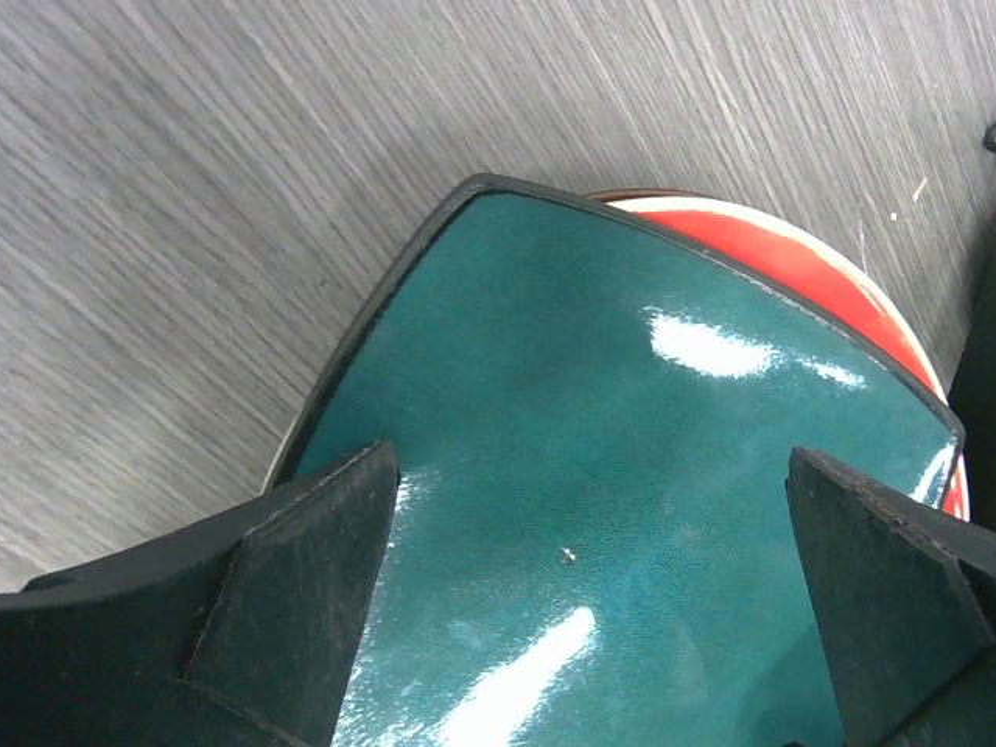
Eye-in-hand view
Operator: What about the dark teal plate near <593, 380>, within 0.9 centimetres of the jaw tips?
Robot: No.
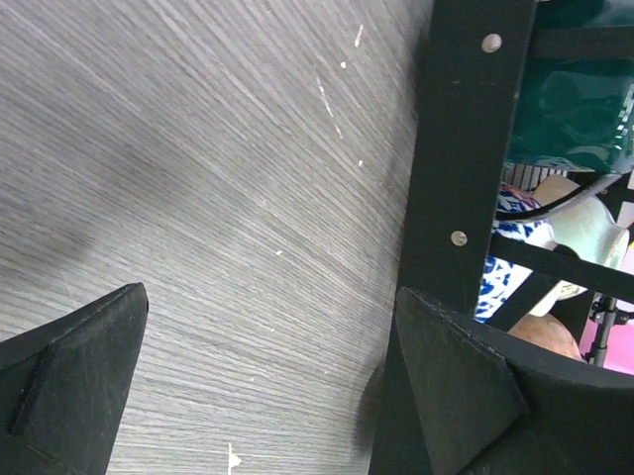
Operator: What about the dark green mug near <593, 108>, within 26 centimetres of the jaw tips?
Robot: Yes.
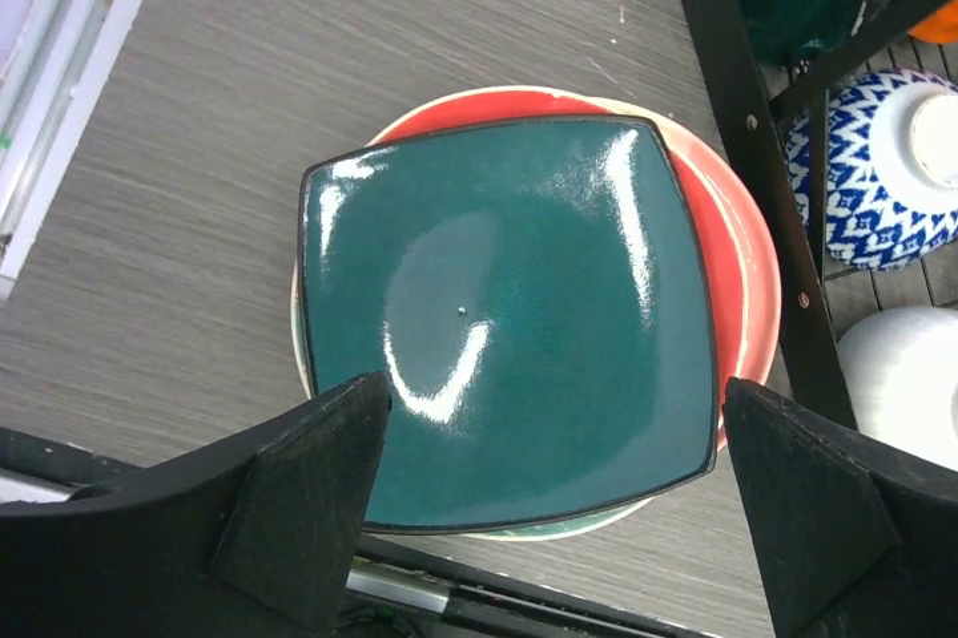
Operator: What about the dark teal plate near <503, 279>, within 9 centimetres of the jaw tips?
Robot: No.
